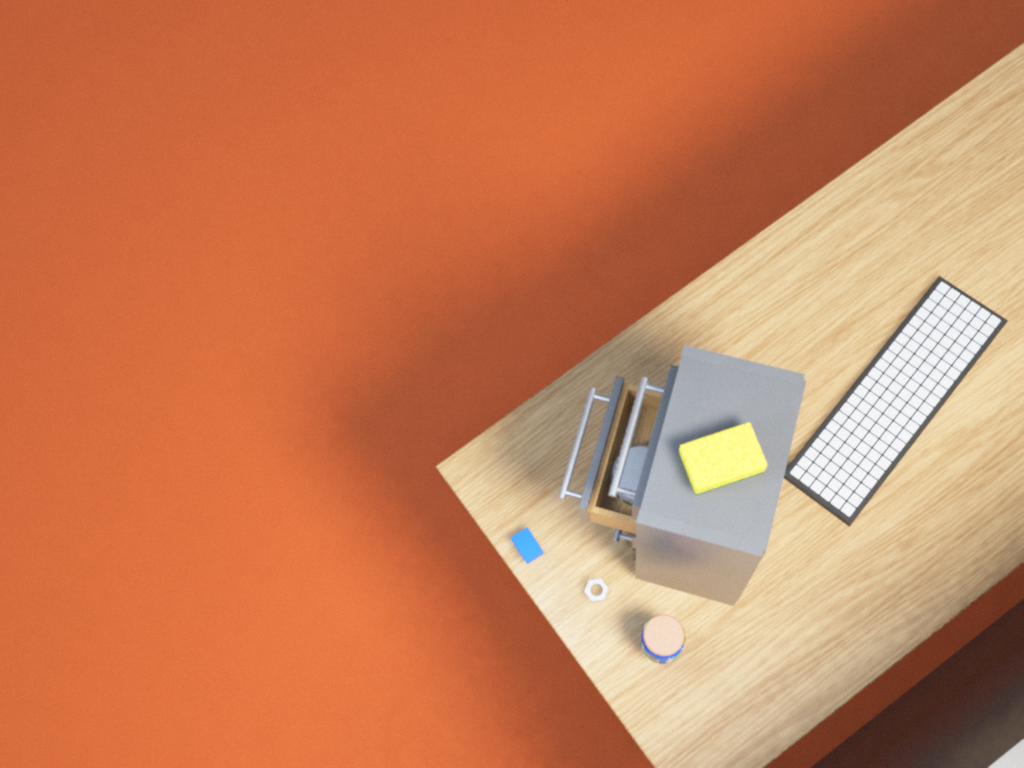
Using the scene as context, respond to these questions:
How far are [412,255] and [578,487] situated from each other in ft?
4.16

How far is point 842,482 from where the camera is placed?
1.82 metres

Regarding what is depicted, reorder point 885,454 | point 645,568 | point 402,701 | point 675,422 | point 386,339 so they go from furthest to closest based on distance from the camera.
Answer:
point 386,339, point 402,701, point 885,454, point 645,568, point 675,422

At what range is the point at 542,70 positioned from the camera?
312.7 cm

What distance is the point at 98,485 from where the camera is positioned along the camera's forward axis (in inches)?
112.83

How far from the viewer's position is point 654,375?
6.323ft

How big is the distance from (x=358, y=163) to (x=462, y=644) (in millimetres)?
1290

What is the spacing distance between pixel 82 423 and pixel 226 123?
2.942 ft

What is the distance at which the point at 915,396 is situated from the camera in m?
1.85

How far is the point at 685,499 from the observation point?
1.43m

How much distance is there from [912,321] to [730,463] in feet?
2.14

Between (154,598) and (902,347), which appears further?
(154,598)

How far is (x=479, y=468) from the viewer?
1.91 meters

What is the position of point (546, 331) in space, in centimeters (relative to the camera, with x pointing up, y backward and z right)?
(13.0, -288.2, 8.5)

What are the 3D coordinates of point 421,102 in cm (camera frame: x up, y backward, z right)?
(75.7, -313.1, -24.3)

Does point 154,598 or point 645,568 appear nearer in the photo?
point 645,568

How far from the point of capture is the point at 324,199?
120.63 inches
